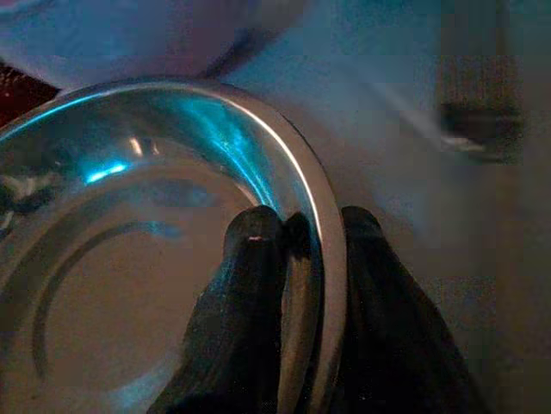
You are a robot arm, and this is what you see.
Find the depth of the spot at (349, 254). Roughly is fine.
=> I'd estimate 0.07 m.
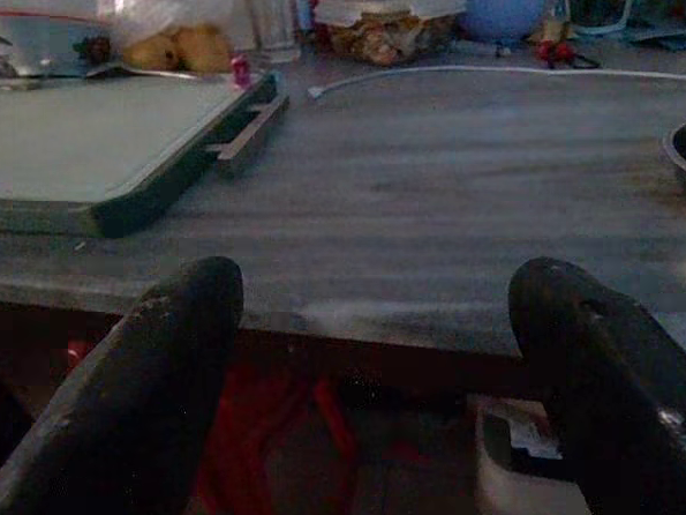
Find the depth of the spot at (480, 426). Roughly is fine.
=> I'd estimate 0.71 m.
